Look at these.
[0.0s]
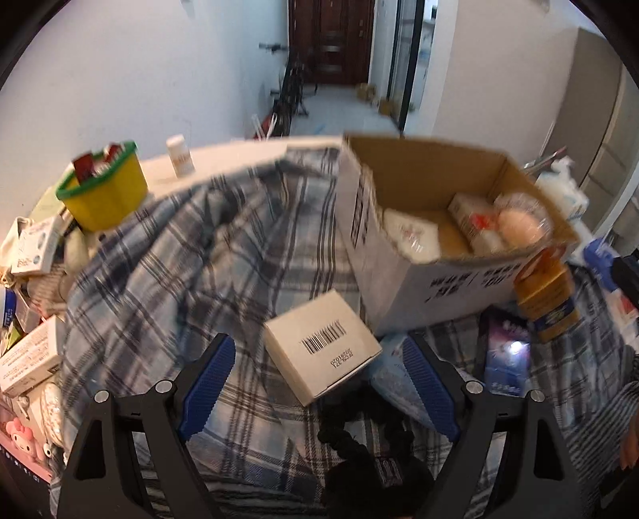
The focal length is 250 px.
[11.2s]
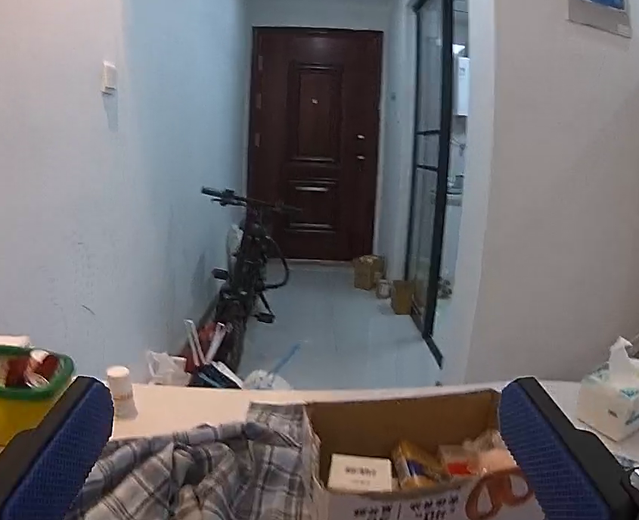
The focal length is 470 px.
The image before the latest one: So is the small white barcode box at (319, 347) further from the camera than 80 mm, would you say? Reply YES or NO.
YES
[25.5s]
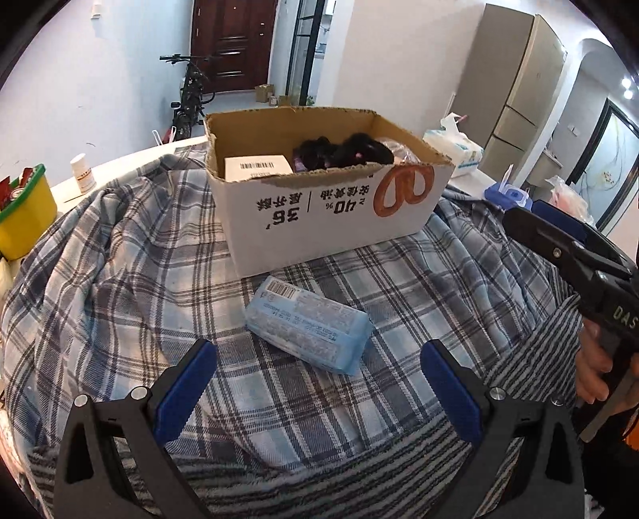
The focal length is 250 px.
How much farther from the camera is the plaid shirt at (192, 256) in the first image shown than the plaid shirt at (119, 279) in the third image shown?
48 mm
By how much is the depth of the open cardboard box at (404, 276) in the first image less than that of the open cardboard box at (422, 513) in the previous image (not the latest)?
205 mm
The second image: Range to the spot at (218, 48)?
roughly 2654 mm
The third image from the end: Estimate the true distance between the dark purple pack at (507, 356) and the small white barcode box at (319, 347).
roughly 156 mm
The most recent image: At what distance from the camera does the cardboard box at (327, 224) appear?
roughly 189 mm
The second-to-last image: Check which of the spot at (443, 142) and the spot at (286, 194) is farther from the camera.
the spot at (286, 194)
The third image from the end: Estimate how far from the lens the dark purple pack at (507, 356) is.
roughly 147 mm
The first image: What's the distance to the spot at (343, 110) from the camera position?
roughly 2330 mm
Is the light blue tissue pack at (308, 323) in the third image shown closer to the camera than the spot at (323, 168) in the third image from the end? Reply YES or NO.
YES
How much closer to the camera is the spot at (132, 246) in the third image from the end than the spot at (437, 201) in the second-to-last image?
2412 mm
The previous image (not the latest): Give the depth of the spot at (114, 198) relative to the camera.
roughly 1380 mm
